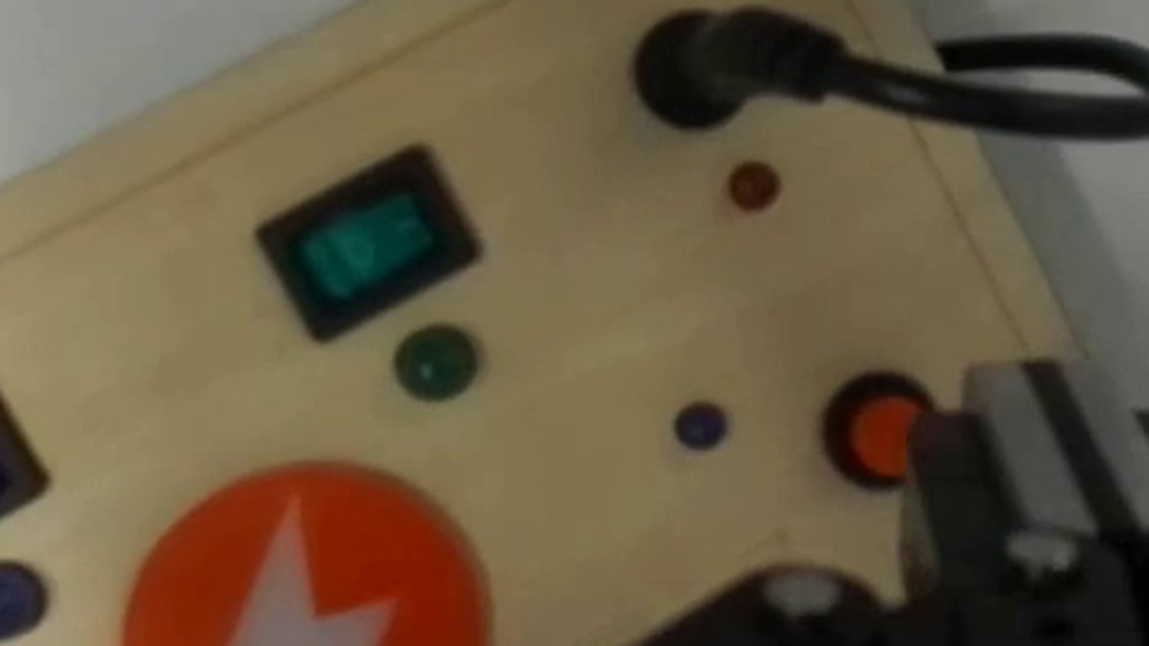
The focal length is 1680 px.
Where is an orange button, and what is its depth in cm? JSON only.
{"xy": [310, 599], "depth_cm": 18.7}
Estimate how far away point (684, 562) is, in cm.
19.5
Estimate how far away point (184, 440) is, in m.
0.186
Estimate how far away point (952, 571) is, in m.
0.134
